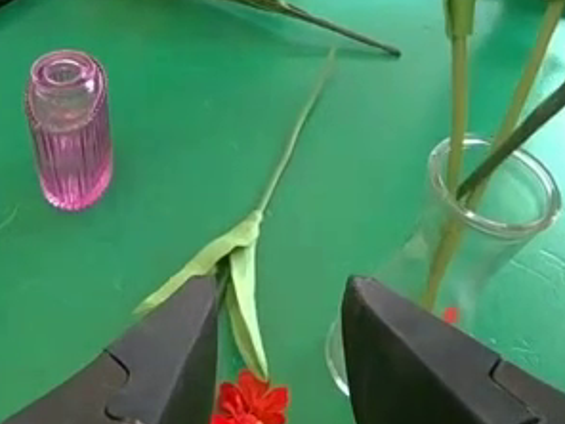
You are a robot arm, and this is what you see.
If a caption for this image read 'the loose leafy stem located at (256, 212) is on the right, the empty pink ribbed vase located at (67, 136) is on the left', would the caption contain an error?
=> no
Of the red blossom located at (247, 419) or the empty pink ribbed vase located at (67, 136), which one would someone be wrong to call the one on the right in this photo?
=> the empty pink ribbed vase
Sweeping upward from the bottom border of the picture, would the loose leafy stem located at (256, 212) be reached before the red blossom located at (247, 419)?
=> no
